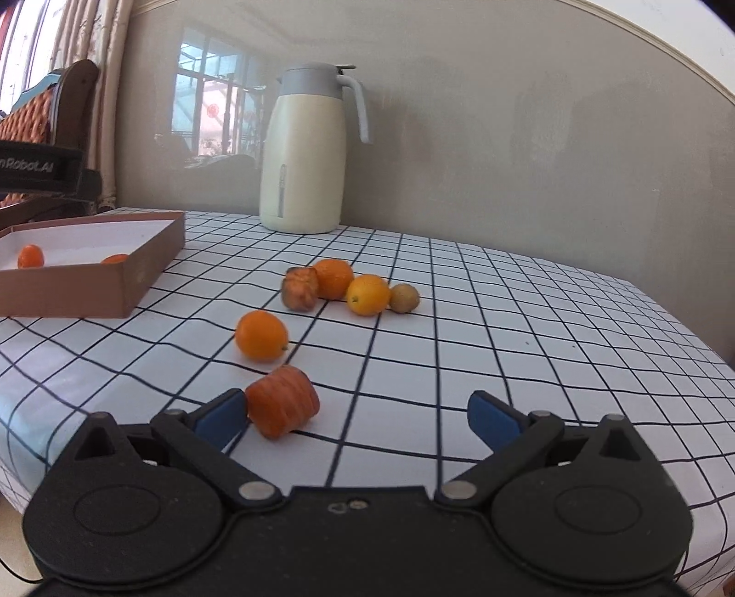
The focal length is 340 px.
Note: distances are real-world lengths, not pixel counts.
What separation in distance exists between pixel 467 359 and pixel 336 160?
377 millimetres

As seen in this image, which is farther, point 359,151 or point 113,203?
point 113,203

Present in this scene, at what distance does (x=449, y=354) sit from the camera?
0.787ft

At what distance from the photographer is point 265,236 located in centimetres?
48.1

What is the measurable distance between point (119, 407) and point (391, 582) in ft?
0.568

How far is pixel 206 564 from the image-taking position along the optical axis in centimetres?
3.7

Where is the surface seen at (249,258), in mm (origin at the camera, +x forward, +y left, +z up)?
(386, 131, 64)

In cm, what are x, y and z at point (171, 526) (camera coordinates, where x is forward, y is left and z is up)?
(4.2, 3.1, -3.5)

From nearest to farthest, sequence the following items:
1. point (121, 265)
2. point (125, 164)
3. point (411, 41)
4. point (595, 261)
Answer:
point (121, 265) < point (411, 41) < point (595, 261) < point (125, 164)

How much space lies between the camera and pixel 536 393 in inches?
7.99

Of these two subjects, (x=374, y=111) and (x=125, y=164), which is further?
(x=125, y=164)

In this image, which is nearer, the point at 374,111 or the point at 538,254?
the point at 374,111

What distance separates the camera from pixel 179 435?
72 millimetres

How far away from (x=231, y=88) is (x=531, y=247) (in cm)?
66.6

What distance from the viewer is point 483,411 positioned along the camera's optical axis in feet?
0.377

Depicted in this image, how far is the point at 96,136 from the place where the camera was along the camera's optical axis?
574 millimetres

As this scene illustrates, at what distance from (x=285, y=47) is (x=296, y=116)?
24.1cm

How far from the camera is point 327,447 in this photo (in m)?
0.151

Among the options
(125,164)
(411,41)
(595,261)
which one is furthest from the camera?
(125,164)

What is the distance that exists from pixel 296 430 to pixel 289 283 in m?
0.132

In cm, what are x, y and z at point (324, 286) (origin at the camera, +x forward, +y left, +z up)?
(28.9, 3.1, 2.2)

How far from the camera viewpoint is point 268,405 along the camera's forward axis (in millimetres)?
135

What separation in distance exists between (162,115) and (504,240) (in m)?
0.780
